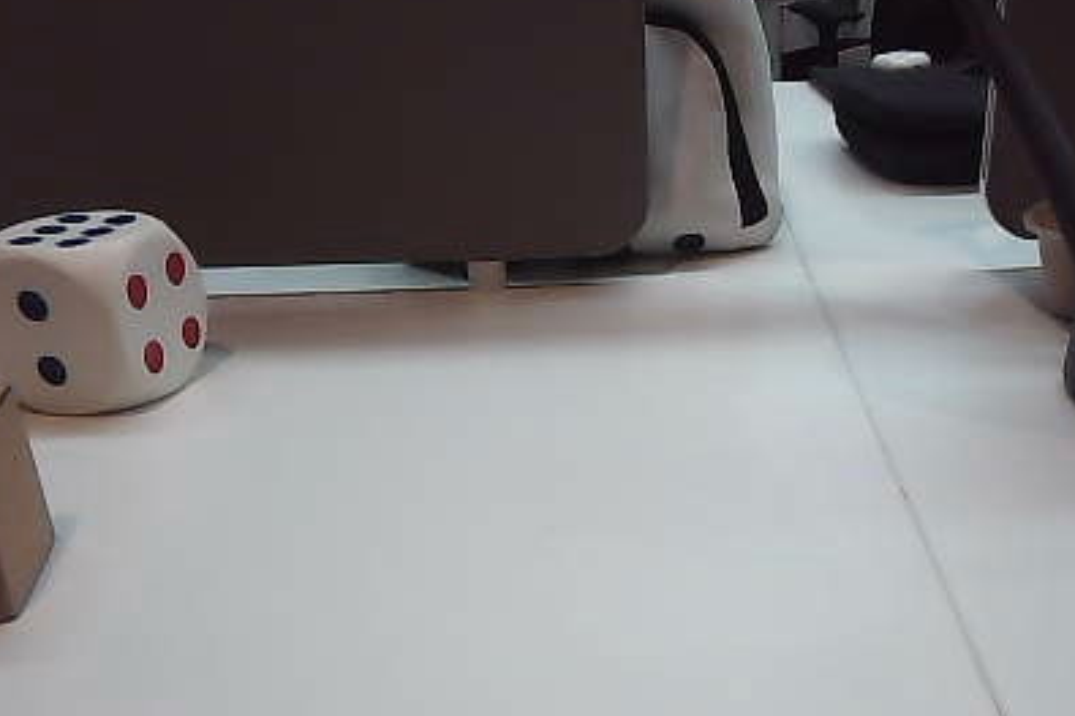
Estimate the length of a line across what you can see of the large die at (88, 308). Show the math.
True size ≈ 10.2 cm
Edge pixels: (88, 210), (88, 412)
Size in pixels = 412 − 210 = 202 px
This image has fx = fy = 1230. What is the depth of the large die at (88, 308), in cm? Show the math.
Distance = focal length × true size / size in pixels = 1230 × 10.2 / 202 = 62.1 cm
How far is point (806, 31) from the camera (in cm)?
336.8
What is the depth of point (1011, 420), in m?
0.569
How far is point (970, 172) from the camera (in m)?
0.934
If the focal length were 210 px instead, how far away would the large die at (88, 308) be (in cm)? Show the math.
Distance = focal length × true size / size in pixels = 210 × 10.2 / 202 = 10.6 cm
